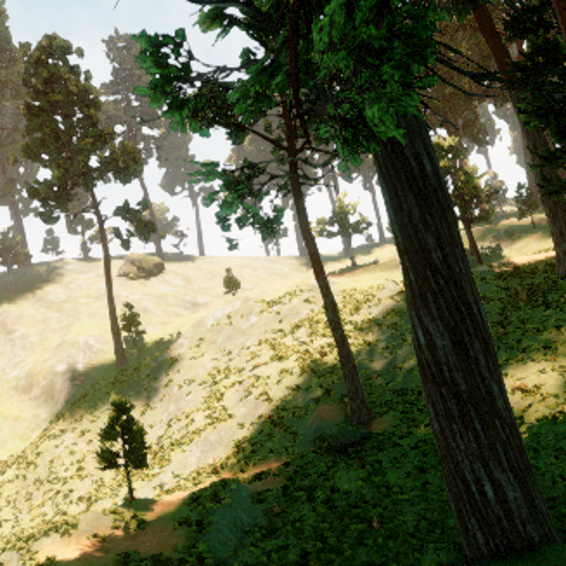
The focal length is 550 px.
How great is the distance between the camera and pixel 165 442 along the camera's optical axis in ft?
97.0

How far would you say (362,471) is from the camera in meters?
17.8

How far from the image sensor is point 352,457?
742 inches

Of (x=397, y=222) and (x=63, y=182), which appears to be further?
(x=63, y=182)

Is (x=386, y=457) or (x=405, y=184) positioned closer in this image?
(x=405, y=184)

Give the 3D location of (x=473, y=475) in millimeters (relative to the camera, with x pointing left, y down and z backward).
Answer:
(-3976, 4050, -11813)

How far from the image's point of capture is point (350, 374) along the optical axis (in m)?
22.2

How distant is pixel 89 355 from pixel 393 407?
92.6ft

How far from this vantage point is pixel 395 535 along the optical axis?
14751 mm

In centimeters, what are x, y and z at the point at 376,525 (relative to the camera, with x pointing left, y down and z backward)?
(-249, 656, -1508)

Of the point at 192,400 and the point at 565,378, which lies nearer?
the point at 565,378

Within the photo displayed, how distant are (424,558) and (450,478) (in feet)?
9.52

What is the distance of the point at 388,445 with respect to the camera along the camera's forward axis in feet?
63.1

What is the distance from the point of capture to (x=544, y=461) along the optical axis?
51.8 feet

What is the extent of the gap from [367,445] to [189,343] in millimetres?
21323

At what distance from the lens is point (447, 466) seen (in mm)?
12265

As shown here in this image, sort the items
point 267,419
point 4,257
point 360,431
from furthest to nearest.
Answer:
point 4,257
point 267,419
point 360,431

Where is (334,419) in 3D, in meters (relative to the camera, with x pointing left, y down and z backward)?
(-2.10, 5.68, -23.01)

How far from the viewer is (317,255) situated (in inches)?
900

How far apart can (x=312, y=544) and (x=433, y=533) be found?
316 cm

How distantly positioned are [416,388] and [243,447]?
7913 millimetres

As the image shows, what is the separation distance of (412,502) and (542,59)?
17024mm

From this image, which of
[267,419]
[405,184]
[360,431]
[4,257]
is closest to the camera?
[405,184]
